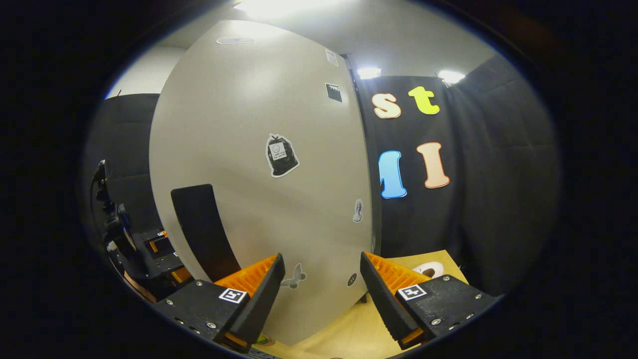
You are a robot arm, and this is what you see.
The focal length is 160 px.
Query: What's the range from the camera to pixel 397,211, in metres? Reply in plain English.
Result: From where the picture was taken, pixel 397,211 is about 0.783 metres away.
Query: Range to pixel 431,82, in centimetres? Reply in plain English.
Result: In camera coordinates, pixel 431,82 has a depth of 80.4 centimetres.
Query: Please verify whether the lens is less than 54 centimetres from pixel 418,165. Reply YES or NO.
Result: NO
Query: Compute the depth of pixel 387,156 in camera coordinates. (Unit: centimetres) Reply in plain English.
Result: Pixel 387,156 appears at a camera distance of 85.3 centimetres.
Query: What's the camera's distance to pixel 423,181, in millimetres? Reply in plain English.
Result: The depth of pixel 423,181 is 759 millimetres.
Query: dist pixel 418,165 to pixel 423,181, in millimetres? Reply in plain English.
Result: Pixel 418,165 and pixel 423,181 sit about 109 millimetres from each other.
